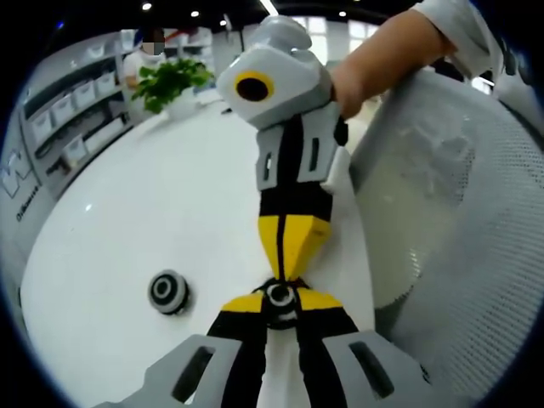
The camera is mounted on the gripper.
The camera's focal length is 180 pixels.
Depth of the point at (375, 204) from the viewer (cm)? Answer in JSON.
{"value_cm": 20.8}

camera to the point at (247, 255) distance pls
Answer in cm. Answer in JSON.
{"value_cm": 16.7}

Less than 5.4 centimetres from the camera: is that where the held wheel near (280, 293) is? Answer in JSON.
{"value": false}

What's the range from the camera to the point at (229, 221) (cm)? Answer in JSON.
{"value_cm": 20.0}

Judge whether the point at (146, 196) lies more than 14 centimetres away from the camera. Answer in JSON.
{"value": true}

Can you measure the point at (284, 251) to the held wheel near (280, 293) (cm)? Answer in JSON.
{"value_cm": 3.6}

